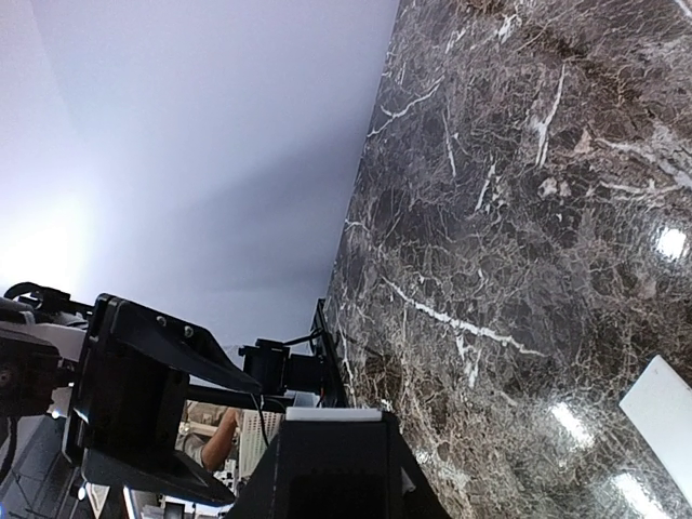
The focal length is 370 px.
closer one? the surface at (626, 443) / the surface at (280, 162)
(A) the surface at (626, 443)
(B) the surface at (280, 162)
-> (A)
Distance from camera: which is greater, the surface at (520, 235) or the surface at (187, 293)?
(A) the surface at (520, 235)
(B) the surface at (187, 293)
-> (B)
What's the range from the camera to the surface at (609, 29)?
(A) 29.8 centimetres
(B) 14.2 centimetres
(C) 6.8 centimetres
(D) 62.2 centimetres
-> (B)
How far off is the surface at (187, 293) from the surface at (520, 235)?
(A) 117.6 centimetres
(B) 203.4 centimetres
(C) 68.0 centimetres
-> (C)
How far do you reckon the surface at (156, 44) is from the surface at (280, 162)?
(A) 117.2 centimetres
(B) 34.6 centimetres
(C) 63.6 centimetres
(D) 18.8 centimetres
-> (B)
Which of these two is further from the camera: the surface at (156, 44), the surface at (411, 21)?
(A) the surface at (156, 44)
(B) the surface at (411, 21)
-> (A)
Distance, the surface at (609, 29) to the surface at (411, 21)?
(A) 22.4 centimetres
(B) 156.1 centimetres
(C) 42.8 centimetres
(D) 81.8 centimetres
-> (C)
